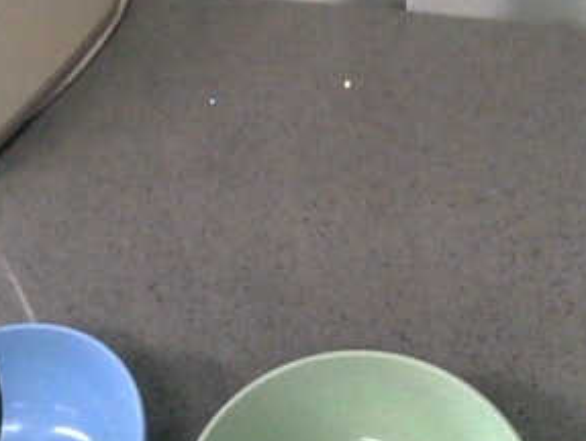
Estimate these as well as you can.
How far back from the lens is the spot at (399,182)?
Around 48.4 centimetres
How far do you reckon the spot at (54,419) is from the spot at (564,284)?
Around 25.8 centimetres
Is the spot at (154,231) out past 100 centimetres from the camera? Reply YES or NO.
NO
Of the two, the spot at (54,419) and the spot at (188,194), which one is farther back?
The spot at (188,194)
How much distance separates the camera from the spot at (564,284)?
Around 41.7 centimetres
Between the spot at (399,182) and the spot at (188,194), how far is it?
Around 12.8 centimetres
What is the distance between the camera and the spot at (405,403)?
Around 34.1 centimetres
